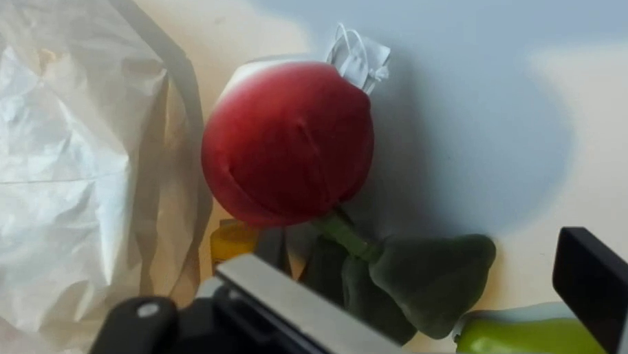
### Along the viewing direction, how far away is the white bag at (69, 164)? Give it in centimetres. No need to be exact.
22

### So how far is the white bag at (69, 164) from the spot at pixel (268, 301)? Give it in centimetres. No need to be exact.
15

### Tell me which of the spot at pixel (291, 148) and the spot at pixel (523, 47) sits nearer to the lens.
spot at pixel (291, 148)

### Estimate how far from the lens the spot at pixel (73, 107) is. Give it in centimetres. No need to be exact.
21

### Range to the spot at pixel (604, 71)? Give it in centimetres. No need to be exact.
24

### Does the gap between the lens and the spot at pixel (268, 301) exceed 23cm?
No

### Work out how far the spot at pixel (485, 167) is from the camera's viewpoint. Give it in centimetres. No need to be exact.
27

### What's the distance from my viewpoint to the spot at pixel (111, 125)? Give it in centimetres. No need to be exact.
21

